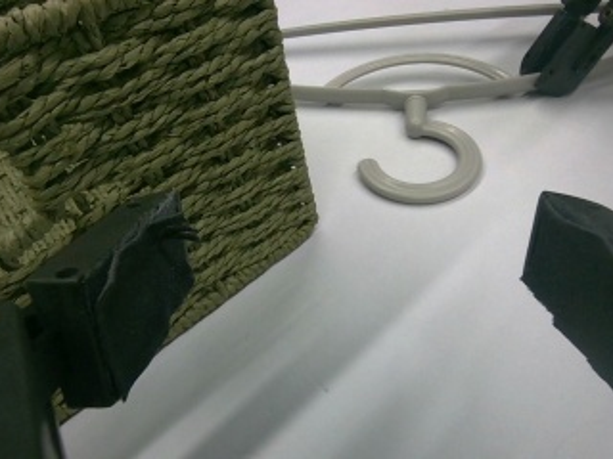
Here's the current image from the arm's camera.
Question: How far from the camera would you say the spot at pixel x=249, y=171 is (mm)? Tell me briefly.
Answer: About 156 mm.

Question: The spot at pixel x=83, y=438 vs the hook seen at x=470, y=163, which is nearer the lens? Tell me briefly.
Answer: Closer: the spot at pixel x=83, y=438

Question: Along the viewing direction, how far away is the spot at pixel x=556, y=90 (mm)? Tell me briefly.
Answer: It's about 246 mm away.

